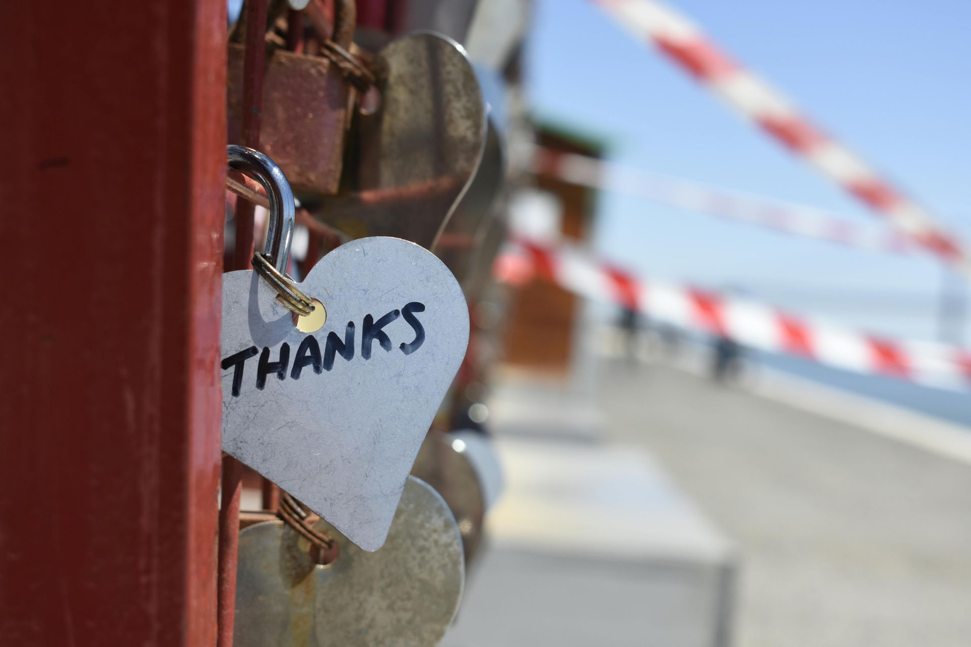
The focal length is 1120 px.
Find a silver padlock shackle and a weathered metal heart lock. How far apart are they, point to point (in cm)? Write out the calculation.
Silver padlock shackle: pixel (277, 226), depth ~ 29.1 cm
Weathered metal heart lock: pixel (335, 365), depth ~ 28.5 cm
Gap in the image plane ~ 3.9 cm
Depth gap = 29.1 - 28.5 = 0.6 cm
Distance = sqrt(gap in the image plane**2 + depth gap**2) = sqrt(3.9**2 + 0.6**2) = 3.9 cm
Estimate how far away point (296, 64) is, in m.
0.317
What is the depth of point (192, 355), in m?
0.256
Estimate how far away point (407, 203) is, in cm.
33.7
